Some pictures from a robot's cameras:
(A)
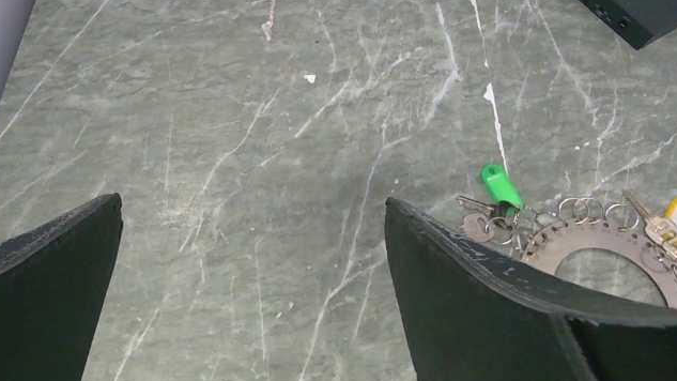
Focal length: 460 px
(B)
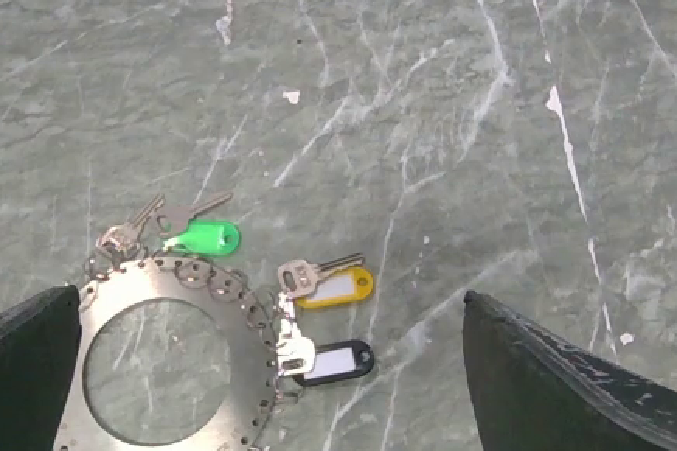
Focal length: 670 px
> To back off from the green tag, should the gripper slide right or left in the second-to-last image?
Left.
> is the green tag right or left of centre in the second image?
Left.
